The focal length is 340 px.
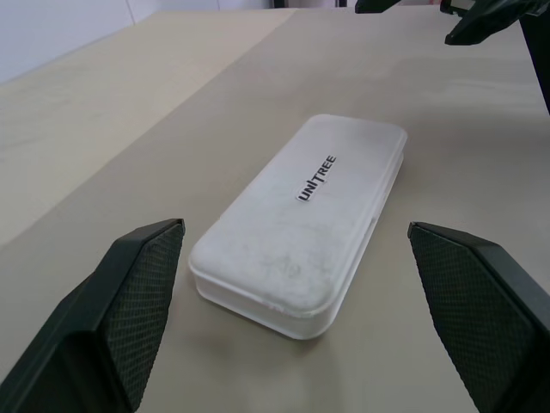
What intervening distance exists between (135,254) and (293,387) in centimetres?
11.3

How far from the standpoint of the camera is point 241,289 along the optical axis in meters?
0.171

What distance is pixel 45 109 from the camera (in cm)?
44.3

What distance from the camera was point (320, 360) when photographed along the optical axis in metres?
0.159

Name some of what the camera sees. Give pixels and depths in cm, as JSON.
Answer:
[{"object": "case", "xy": [306, 218], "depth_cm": 20.3}]

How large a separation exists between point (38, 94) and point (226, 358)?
20.21 inches

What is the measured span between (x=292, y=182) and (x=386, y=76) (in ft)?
0.831

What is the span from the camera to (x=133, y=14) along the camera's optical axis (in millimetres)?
749

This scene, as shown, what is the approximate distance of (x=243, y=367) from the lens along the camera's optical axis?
0.158m

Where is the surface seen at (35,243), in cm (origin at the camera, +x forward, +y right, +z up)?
(24.4, -17.3, -2.5)

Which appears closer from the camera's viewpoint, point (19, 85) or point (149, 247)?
point (149, 247)

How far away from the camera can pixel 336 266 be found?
0.572 feet

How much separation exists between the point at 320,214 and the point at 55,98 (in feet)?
1.484

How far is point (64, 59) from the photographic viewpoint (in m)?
0.610

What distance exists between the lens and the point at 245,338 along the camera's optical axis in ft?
0.560

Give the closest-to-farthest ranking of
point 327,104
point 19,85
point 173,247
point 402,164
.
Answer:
point 173,247
point 402,164
point 327,104
point 19,85

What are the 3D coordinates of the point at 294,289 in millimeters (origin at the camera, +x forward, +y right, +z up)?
(165, 9, -39)

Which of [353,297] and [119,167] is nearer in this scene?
[353,297]
